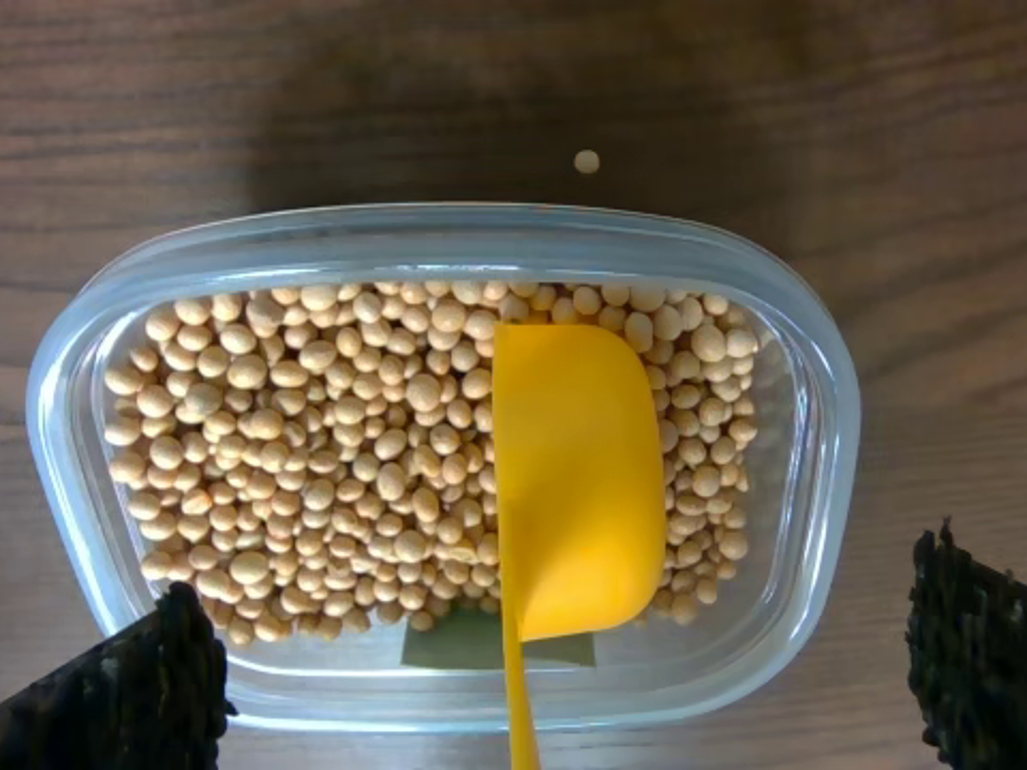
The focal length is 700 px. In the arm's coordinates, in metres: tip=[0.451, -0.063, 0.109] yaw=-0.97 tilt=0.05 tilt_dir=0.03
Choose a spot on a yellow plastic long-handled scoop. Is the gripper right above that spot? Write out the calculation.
Yellow plastic long-handled scoop: pixel (576, 428)
Where the gripper would land: (534, 490)
Error right in the image ≈ 0.008 m
Error up in the image ≈ 0.010 m
Image right, in the arm's axes = (cos(yaw), sin(yaw)) = (cos(-0.97), sin(-0.97)) = (0.565, -0.825)
Image up, in the arm's axes = (-sin(yaw), cos(yaw)) = (0.825, 0.565)
Move = error right × image right + error up × image up = 0.008 × (0.565, -0.825) + 0.010 × (0.825, 0.565) = (0.013, -0.001) m
Goal = tip + move = (0.451, -0.063) + (0.013, -0.001) = (0.464, -0.064) m
Length of the move = √(0.013² + (-0.001)²) = 0.013 m
Lined up (within 0.02 m)? 0.013 < 0.02, so yes
